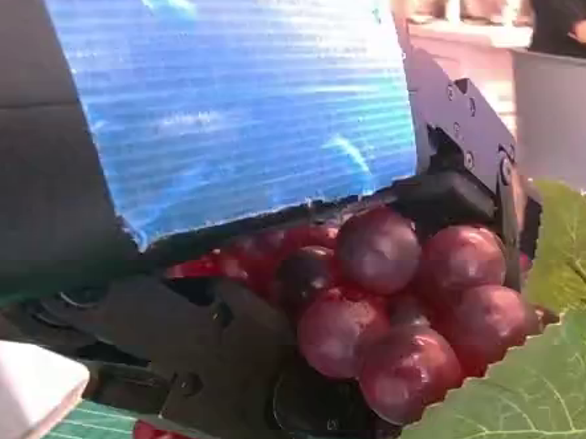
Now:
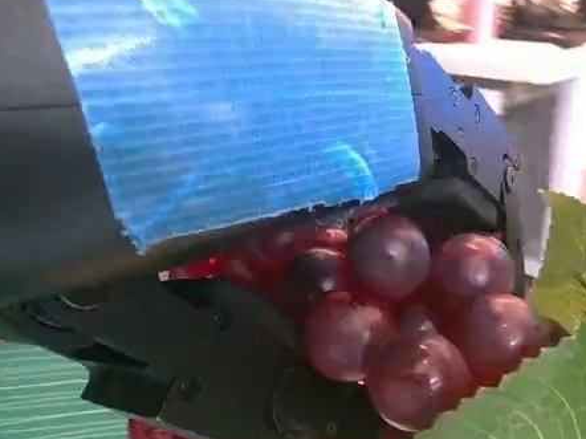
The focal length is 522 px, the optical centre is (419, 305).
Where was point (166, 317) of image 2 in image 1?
on the gripper
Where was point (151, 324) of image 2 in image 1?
on the gripper
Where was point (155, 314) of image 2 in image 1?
on the gripper
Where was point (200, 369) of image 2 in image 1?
on the gripper
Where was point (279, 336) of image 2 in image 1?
on the gripper
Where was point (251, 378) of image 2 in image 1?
on the gripper
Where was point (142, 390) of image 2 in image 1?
on the gripper
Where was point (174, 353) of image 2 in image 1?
on the gripper
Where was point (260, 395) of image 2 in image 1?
on the gripper
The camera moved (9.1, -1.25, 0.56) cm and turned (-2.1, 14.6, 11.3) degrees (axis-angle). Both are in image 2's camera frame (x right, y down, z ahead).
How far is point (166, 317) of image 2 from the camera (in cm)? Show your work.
In image 1: it moves with the camera, so can't triangulate
Depth ≈ 7.5 cm
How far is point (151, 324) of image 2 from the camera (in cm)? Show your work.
In image 1: it moves with the camera, so can't triangulate
Depth ≈ 7.3 cm
